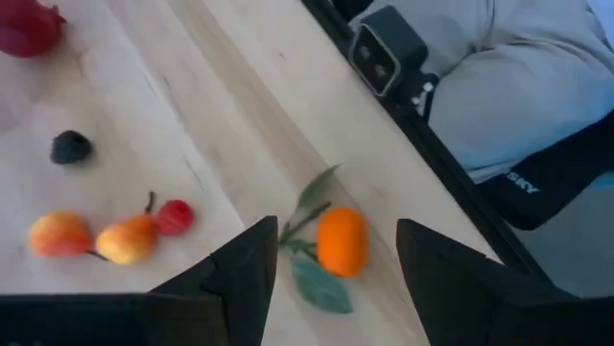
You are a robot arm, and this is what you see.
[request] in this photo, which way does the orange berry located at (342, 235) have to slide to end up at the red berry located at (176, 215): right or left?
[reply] Left
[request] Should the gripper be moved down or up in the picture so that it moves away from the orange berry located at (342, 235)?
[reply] Up
